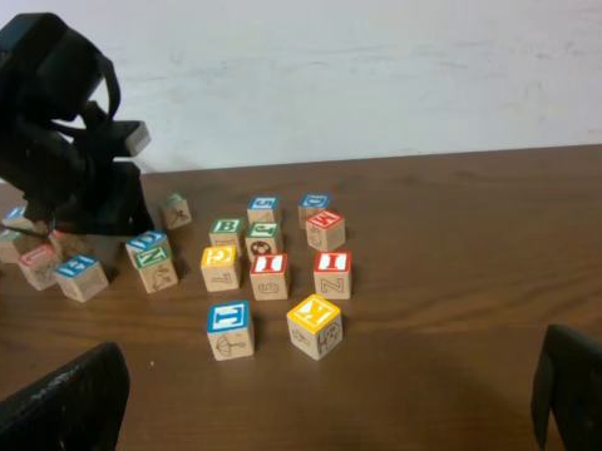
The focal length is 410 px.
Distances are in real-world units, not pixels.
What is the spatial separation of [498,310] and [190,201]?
398 mm

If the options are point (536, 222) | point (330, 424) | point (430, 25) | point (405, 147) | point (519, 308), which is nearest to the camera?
point (330, 424)

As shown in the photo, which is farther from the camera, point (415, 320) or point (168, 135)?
point (168, 135)

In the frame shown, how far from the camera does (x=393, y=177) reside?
21.76 inches

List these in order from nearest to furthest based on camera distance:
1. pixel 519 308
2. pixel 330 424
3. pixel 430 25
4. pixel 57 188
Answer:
pixel 330 424
pixel 519 308
pixel 57 188
pixel 430 25

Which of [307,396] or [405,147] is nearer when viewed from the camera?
[307,396]

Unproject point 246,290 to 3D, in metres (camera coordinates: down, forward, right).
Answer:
(0.060, 0.384, -0.050)

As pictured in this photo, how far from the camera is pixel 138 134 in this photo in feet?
1.43

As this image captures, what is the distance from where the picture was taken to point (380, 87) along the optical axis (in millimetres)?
564

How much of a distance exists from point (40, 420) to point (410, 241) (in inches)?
15.30

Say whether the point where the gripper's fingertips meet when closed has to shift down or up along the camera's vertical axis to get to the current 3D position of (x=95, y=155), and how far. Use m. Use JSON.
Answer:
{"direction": "up", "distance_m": 0.101}

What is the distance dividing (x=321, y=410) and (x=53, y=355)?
22.6 centimetres

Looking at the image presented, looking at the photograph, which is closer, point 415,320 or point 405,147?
point 415,320

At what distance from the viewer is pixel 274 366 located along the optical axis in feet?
1.00

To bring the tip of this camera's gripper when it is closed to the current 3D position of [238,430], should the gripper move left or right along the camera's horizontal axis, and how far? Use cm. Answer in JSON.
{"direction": "left", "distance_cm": 4.5}

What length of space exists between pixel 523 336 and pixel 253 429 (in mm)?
209

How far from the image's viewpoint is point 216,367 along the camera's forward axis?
1.017ft

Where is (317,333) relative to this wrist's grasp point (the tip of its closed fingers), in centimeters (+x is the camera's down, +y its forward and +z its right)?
(4.3, 19.7, 0.7)

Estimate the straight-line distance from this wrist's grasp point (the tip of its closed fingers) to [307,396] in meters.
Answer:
0.20

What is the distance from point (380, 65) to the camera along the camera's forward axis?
1.804ft

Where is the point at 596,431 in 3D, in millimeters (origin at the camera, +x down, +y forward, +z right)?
(41, 78, 59)

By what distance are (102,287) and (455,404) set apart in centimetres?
33.4

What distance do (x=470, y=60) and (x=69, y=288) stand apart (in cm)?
55.1

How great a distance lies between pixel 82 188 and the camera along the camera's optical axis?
0.36 m

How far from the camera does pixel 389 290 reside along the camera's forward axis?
1.187 feet

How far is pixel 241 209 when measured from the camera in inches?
20.40

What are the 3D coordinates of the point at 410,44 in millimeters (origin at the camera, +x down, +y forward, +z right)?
(-242, 533, 147)
